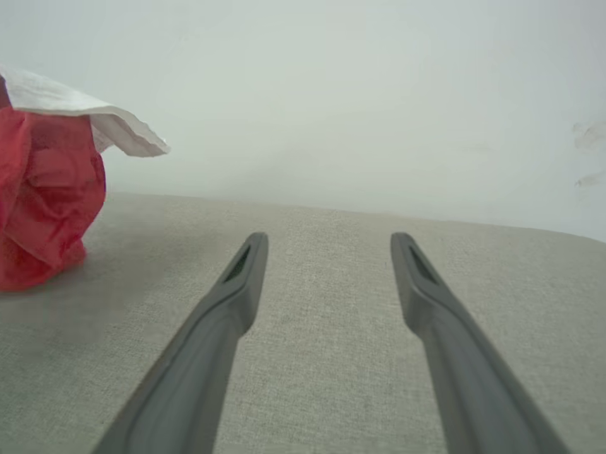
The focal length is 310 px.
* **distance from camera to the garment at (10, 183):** 10.1 in
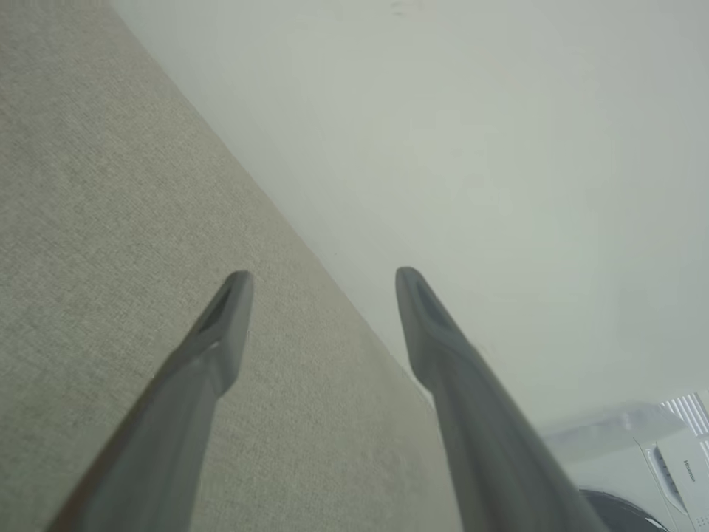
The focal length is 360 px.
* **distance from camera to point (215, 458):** 8.1 in
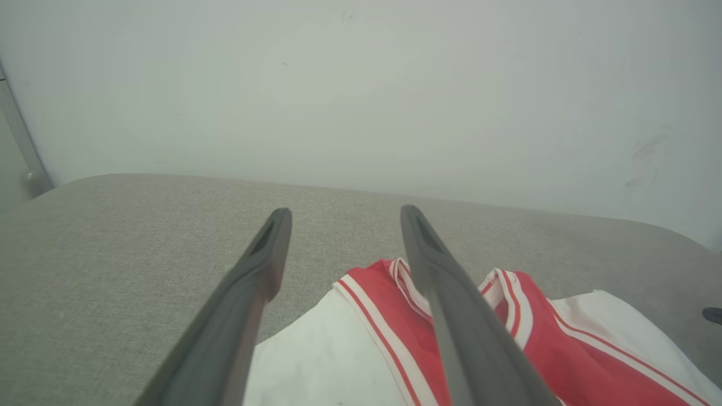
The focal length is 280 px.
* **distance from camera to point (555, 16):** 19.3 in
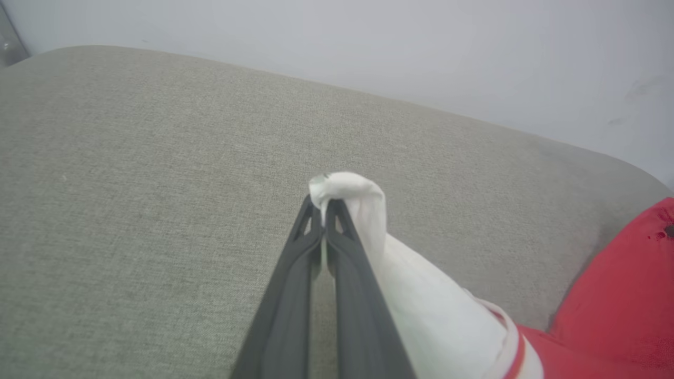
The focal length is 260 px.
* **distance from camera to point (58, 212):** 6.2 in
